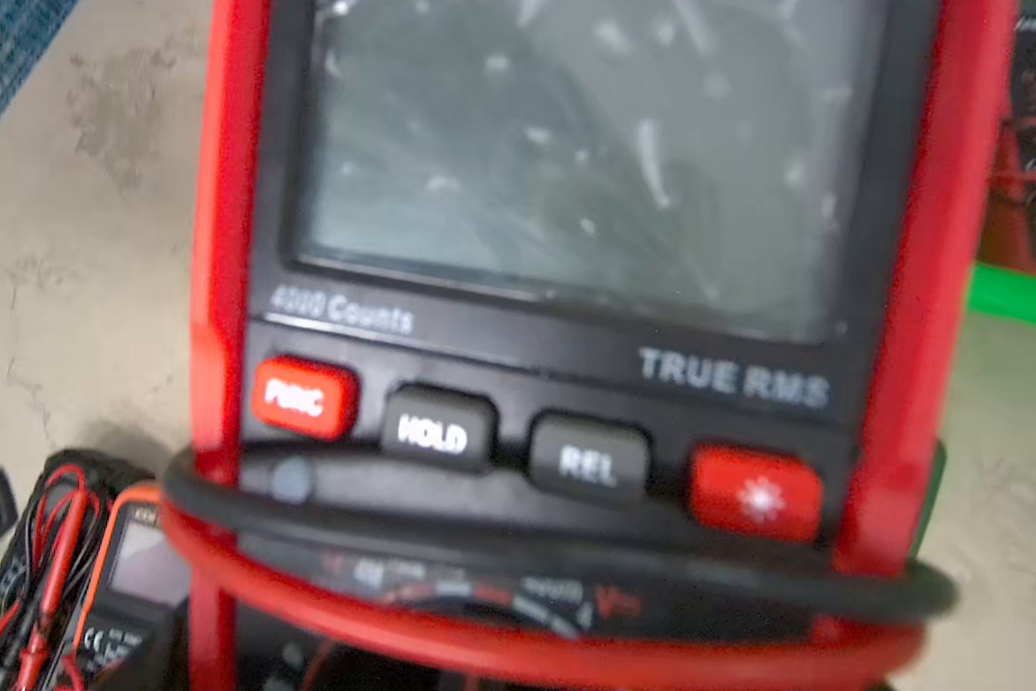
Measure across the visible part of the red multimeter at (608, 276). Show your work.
Physical size ≈ 8.2 cm
Edges: (197, 233), (959, 314)
Size in the image = √((959 - 197)² + (314 - 233)²) = 766 px
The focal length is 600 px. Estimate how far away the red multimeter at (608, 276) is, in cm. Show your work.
Depth = focal length × physical size / size in the image = 600 × 8.2 / 766 = 6.4 cm
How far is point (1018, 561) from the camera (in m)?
0.266
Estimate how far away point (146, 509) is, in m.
0.305
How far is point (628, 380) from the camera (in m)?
0.065
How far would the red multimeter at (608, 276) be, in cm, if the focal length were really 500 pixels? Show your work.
Depth = focal length × physical size / size in the image = 500 × 8.2 / 766 = 5.4 cm
